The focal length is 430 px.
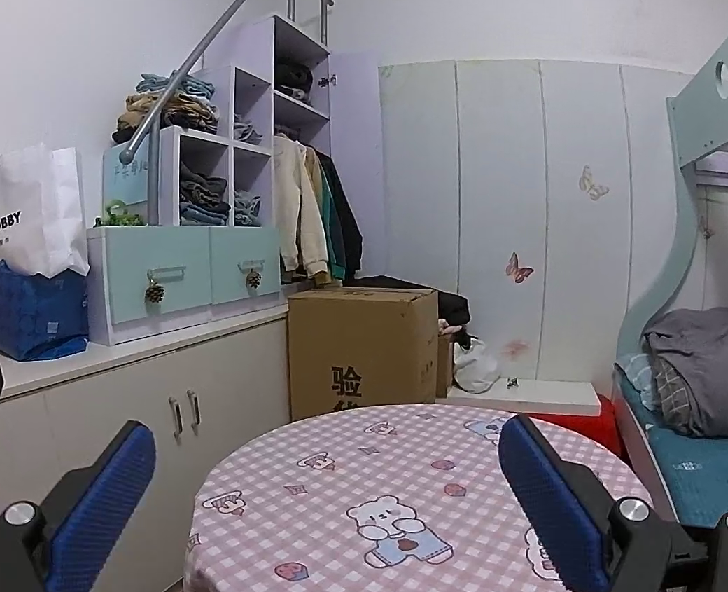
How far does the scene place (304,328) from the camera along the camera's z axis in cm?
142.6

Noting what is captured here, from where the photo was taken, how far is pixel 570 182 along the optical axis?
5.551 ft

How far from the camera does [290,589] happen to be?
314mm

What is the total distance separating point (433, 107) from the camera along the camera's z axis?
1868 mm

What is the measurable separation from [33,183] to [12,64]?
0.54m

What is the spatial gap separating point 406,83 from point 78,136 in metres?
1.47

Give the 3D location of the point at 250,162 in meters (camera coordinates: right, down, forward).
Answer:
(-0.420, -0.506, 1.535)

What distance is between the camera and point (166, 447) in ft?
3.16

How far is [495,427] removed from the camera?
666mm

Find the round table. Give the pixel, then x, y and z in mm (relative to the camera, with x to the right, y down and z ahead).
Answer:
(395,498), at (41, 241, 475)

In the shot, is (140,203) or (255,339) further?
(255,339)

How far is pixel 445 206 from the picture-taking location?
191.0cm

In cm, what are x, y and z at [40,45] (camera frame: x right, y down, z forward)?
(-99.5, -80.4, 89.9)

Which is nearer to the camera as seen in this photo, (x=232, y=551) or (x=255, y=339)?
(x=232, y=551)

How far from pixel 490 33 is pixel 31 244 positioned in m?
2.02

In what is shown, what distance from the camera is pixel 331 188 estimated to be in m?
1.76

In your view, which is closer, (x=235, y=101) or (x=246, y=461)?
(x=246, y=461)

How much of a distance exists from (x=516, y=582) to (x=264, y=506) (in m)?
0.29
